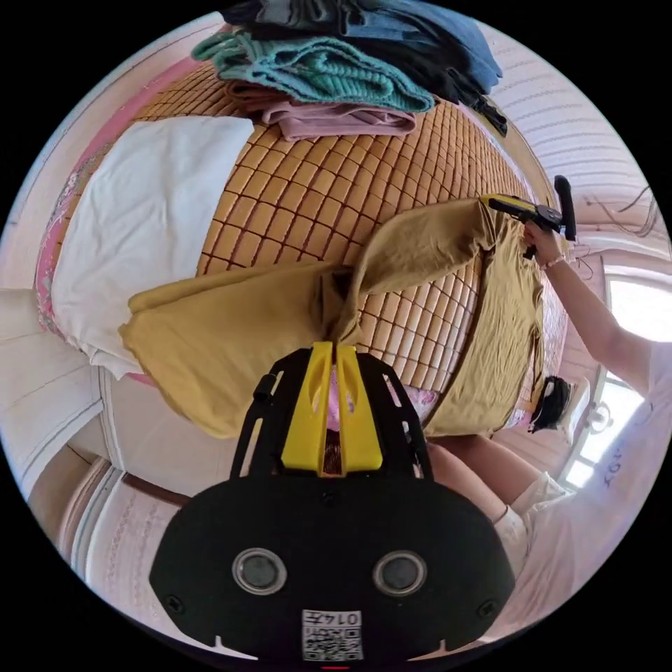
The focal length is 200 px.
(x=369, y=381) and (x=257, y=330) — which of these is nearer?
(x=369, y=381)

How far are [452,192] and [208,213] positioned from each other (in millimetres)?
365

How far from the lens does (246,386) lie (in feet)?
0.60

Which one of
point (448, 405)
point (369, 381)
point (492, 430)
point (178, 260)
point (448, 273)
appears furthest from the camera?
point (492, 430)

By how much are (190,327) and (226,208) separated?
0.407 feet

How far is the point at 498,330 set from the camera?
1.110 ft

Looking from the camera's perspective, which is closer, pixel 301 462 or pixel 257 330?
pixel 301 462

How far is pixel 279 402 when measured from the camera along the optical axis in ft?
0.26

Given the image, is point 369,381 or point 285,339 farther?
point 285,339

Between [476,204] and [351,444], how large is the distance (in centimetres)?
44.1

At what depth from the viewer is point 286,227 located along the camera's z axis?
17.8cm

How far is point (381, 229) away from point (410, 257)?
0.05 m

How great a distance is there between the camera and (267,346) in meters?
0.18

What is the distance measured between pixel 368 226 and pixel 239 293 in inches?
6.30

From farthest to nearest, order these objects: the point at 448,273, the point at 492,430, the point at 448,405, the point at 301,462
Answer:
1. the point at 492,430
2. the point at 448,405
3. the point at 448,273
4. the point at 301,462

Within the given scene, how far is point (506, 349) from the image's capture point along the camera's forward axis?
14.69 inches

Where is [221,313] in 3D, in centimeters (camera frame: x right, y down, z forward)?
(-10.4, -2.5, 15.7)

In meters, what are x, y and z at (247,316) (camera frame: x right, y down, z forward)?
(-0.083, -0.024, 0.169)

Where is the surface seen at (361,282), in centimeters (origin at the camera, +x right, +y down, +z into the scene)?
(2.6, -6.5, 20.9)

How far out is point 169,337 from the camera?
0.13 metres

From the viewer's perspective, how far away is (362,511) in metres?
0.04

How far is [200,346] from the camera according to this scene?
0.501 feet

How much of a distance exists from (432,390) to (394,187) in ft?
1.00
